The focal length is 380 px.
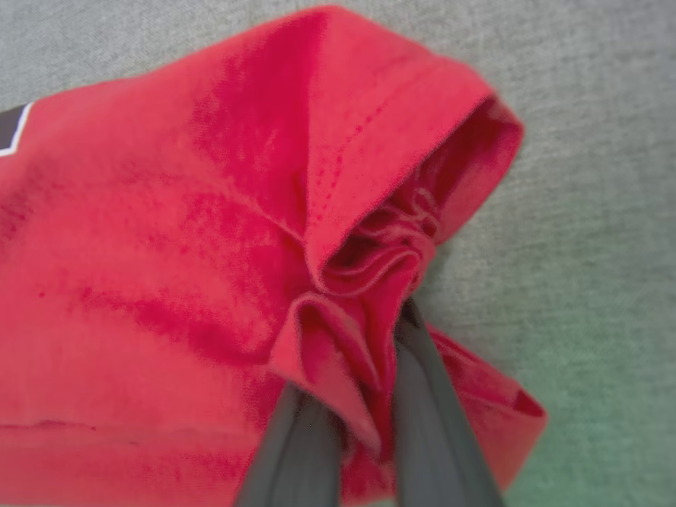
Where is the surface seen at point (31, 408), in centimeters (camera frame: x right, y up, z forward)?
(-9.5, -4.8, 11.7)

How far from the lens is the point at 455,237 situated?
8.8 centimetres

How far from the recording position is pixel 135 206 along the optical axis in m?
0.104

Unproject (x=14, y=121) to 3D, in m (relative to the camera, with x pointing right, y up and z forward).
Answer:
(-0.104, 0.042, 0.120)

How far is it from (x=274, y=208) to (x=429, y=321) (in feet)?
0.153

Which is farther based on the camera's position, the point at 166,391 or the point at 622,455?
the point at 166,391

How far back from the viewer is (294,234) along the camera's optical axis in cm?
9.2

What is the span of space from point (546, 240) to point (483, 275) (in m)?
0.016

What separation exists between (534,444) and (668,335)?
1.44 inches

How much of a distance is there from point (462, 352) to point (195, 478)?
0.275ft

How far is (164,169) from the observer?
9.9cm

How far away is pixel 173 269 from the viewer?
103 millimetres

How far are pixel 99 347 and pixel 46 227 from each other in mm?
39

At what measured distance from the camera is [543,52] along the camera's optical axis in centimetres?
8.2

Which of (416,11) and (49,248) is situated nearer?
(416,11)

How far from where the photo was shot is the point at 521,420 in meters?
0.079

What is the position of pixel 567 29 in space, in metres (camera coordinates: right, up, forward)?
(0.053, 0.052, 0.080)

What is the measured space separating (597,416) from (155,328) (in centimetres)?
11.0

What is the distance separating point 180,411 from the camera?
10.1 cm

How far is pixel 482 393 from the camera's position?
3.25 inches
